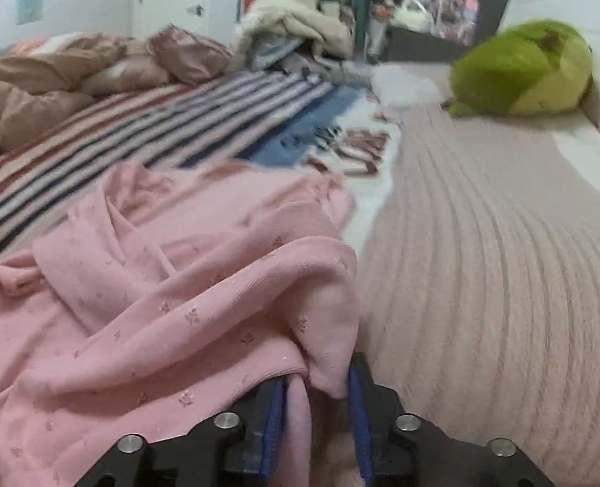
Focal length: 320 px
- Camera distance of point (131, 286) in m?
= 0.179
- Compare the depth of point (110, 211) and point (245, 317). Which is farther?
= point (110, 211)
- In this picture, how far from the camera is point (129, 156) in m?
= 0.451
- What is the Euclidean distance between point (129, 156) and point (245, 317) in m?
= 0.461
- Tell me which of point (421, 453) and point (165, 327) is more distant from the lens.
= point (165, 327)
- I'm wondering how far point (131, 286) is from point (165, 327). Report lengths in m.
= 0.094
